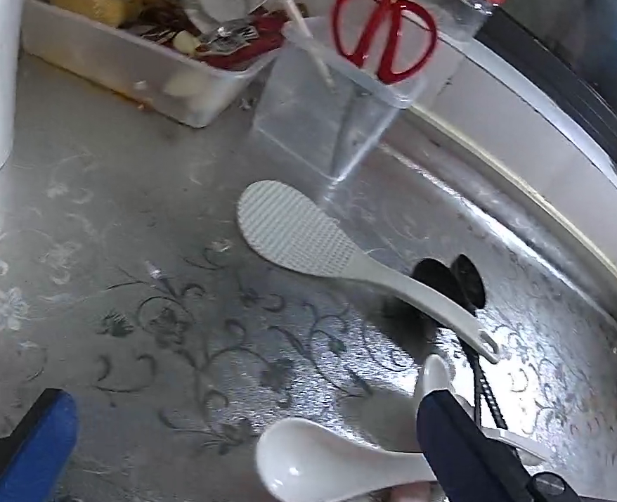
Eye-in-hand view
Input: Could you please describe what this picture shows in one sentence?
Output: A white rice paddle, white spoons and some dark utensils lie on a shiny metal counter with a floral pattern, with plastic containers and red-handled scissors behind them and parts of a gripper at the bottom.
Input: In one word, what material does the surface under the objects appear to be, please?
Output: Metal
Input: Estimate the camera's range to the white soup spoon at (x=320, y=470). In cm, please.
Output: around 17.2 cm
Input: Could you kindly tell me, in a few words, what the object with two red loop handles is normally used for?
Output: Cutting things
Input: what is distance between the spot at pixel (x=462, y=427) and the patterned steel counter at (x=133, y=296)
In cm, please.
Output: around 16.3 cm
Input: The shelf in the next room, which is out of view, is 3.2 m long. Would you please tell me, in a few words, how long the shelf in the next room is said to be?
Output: 3.2 m long
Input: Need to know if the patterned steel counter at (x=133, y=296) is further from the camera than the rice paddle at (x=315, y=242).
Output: no
